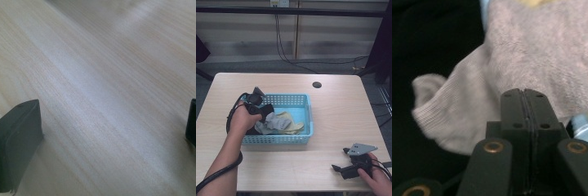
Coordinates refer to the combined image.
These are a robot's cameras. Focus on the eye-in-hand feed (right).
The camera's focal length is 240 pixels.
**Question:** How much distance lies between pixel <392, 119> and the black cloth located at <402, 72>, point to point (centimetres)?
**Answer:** about 3.0 centimetres

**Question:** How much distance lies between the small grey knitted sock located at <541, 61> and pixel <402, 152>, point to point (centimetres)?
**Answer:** about 10.1 centimetres

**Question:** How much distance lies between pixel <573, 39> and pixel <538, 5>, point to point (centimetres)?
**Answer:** about 4.3 centimetres

